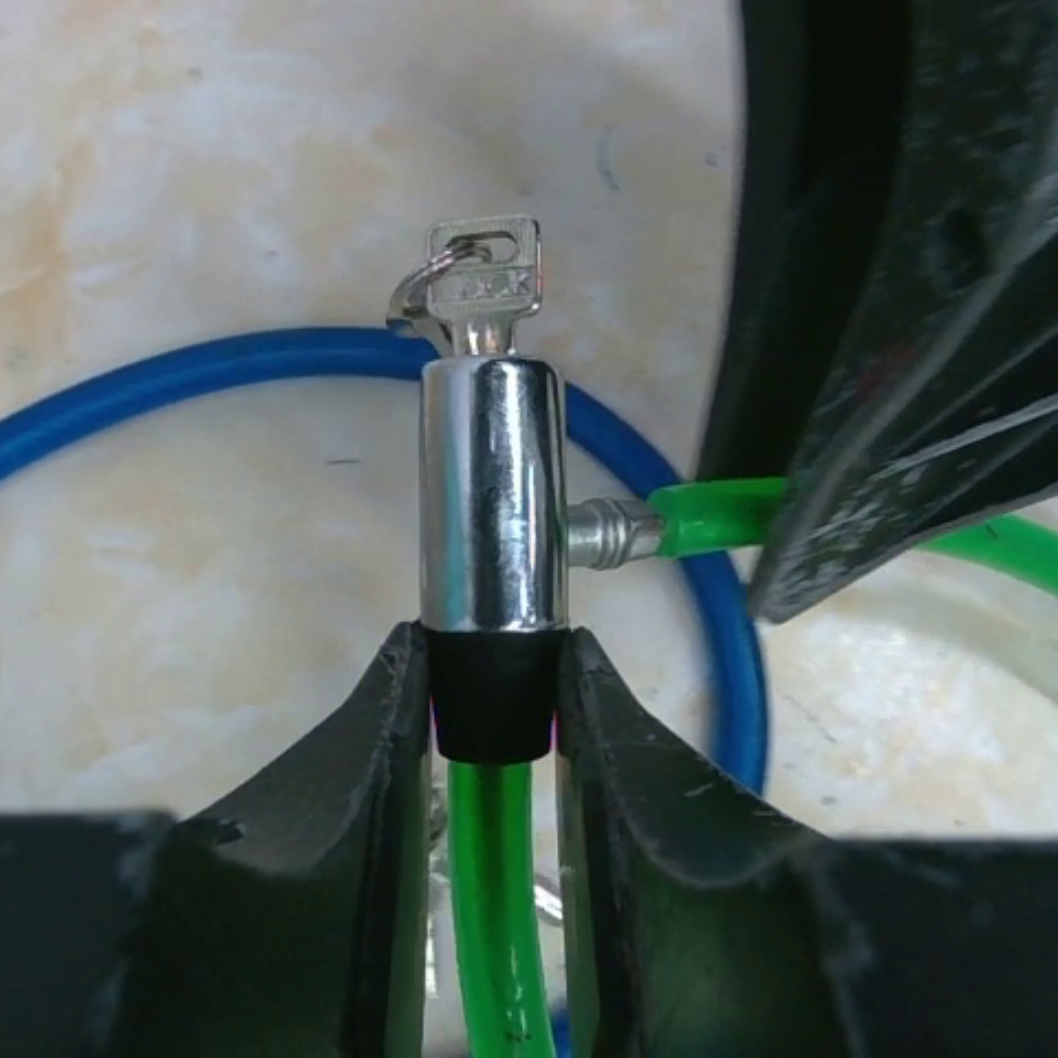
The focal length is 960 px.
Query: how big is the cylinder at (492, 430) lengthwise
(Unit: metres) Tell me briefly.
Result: At its longest, the cylinder at (492, 430) measures roughly 0.038 metres.
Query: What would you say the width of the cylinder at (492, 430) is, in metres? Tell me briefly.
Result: The cylinder at (492, 430) is roughly 0.020 metres across.
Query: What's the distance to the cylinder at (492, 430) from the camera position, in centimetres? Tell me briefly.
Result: The cylinder at (492, 430) lies at roughly 13.4 centimetres from the camera.
